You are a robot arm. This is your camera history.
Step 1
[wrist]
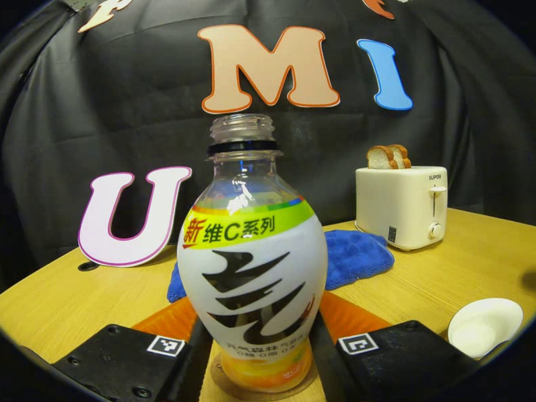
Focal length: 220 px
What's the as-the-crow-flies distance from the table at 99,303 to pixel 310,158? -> Approximately 0.606 meters.
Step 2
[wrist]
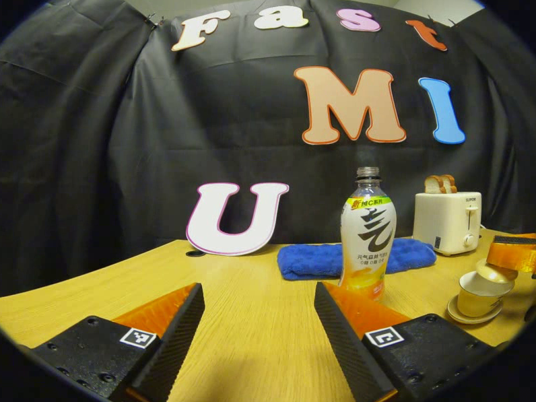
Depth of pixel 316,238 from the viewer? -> Approximately 0.747 meters.
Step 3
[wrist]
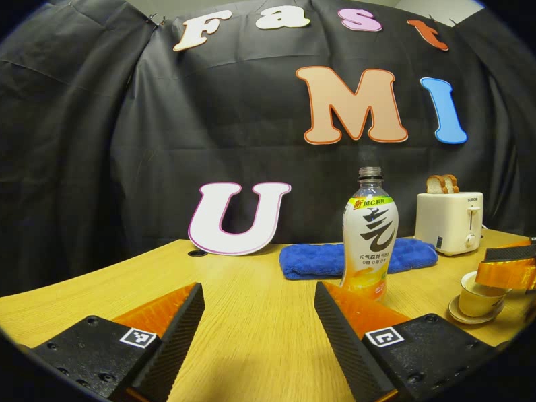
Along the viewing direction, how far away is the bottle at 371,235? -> Approximately 0.204 meters.
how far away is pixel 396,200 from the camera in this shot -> Approximately 0.682 meters.
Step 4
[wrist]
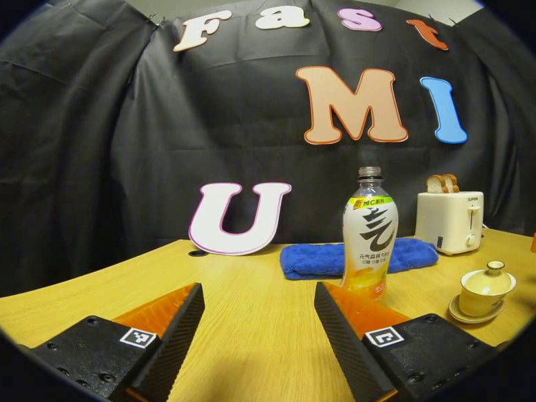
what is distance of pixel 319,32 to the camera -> Approximately 0.632 meters.
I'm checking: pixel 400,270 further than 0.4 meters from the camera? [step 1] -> No.
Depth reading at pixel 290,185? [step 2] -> Approximately 0.746 meters.
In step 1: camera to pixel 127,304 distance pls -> Approximately 0.221 meters.
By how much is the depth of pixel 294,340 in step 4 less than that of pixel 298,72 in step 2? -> 0.475 meters.
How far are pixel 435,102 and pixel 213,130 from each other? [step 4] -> Approximately 0.901 meters.
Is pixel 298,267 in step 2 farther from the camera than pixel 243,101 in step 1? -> No.
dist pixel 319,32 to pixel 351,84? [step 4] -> Approximately 0.337 meters.
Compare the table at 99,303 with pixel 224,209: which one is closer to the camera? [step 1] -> Pixel 224,209.
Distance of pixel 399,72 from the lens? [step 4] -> Approximately 0.600 meters.
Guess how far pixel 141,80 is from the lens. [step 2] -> Approximately 0.684 meters.
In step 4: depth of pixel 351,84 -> Approximately 0.645 meters.
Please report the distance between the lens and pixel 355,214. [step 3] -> Approximately 0.213 meters.
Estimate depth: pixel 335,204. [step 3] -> Approximately 0.721 meters.
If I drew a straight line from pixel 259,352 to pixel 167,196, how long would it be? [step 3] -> Approximately 0.709 meters.
